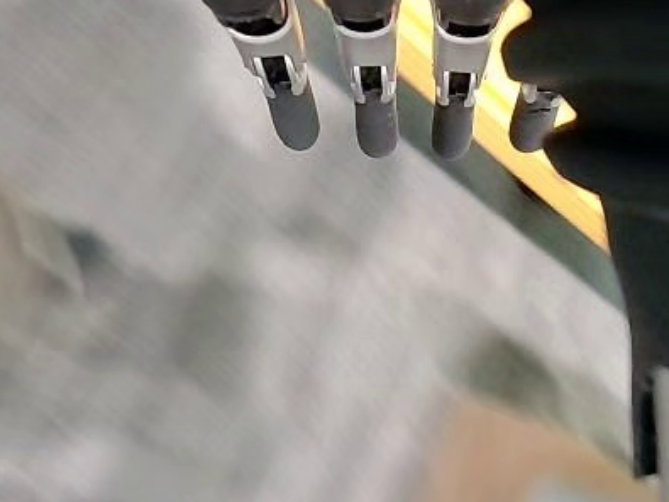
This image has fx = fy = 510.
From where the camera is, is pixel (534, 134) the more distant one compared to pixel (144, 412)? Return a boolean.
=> false
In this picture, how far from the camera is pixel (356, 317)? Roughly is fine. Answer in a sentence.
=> The depth is 56 centimetres.
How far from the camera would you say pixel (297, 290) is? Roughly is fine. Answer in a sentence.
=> It's 54 centimetres away.
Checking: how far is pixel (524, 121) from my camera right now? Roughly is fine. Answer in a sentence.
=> Pixel (524, 121) sits about 13 centimetres away.
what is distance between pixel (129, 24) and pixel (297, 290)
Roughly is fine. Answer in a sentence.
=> It comes to 28 centimetres.
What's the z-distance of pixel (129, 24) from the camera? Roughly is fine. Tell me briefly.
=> About 48 centimetres.
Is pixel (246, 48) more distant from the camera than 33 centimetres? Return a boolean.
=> false
